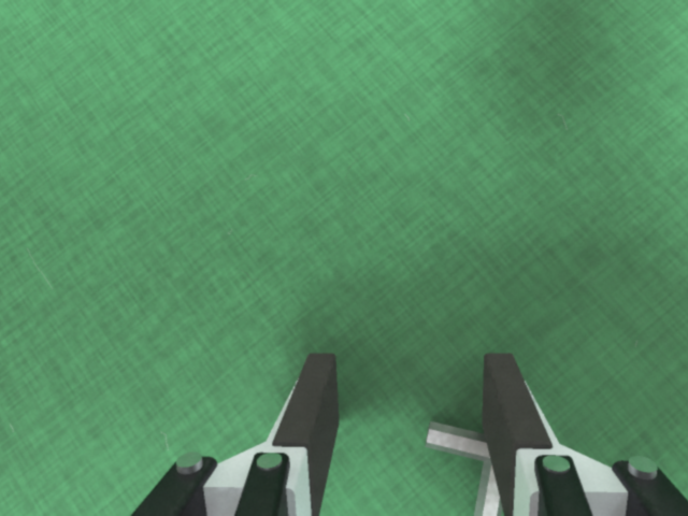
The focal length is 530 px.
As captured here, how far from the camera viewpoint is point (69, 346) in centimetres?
16.8

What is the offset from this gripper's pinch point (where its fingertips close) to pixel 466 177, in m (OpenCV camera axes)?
(0.019, -0.061, 0.015)

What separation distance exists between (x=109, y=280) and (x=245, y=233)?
1.78 inches

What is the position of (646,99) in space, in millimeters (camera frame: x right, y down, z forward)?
(93, -49, 156)

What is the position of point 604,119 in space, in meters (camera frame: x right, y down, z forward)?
(0.080, -0.042, 0.157)

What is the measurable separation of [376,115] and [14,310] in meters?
0.129

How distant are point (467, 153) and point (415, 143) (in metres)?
0.016

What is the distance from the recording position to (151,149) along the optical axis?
17.7cm

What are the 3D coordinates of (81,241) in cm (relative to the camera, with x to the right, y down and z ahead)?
(-8.3, -0.5, 17.4)

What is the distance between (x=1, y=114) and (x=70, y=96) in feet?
0.080

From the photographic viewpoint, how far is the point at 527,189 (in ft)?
0.514

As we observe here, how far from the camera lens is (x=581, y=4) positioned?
16.5 cm

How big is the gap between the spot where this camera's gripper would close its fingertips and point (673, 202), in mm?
95

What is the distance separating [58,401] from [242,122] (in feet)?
0.336

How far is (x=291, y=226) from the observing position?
0.542ft

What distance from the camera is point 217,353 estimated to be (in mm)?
161

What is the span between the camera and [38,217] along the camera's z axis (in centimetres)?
17.8

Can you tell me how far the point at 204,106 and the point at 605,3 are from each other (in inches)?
5.26

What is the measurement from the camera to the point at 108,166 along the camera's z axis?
0.178 meters

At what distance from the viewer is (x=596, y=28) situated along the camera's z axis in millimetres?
163
